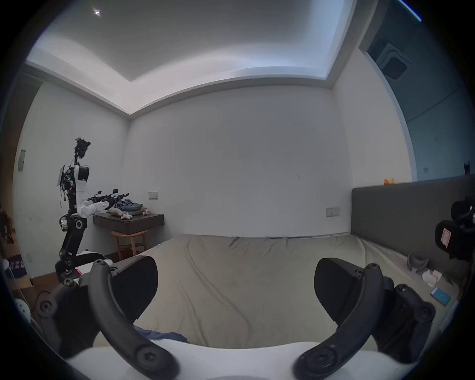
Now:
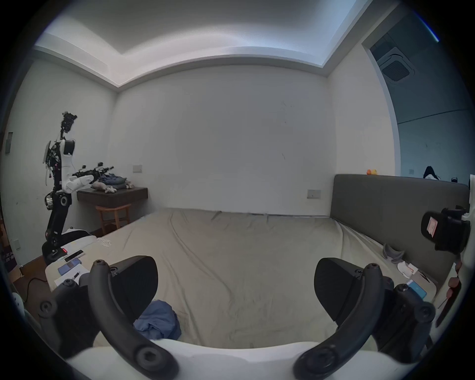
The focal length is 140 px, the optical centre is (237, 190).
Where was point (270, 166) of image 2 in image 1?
[286, 187]
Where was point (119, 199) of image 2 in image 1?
[135, 225]
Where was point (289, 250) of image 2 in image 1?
[310, 275]
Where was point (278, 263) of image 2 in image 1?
[299, 290]
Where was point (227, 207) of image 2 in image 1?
[244, 232]
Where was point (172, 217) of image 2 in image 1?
[189, 244]
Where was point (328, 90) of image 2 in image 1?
[335, 102]
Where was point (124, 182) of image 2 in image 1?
[140, 209]
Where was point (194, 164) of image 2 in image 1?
[209, 191]
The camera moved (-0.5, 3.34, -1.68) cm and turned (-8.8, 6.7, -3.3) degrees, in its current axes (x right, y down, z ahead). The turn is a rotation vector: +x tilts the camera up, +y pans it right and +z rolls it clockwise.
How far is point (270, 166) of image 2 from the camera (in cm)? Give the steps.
Same point in image 1: (286, 187)
Lens distortion: small
Without the rotation = (286, 187) rotated by (8.8, -6.7, 3.3) degrees = (269, 168)
Disparity in y = 168 - 166 = 2 px, too small to triangulate
Depth by eye ≈ 144.6 cm
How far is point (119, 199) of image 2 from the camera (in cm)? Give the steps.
Same point in image 1: (135, 225)
Lens distortion: too large to triangulate
Depth by eye ≈ 108.9 cm
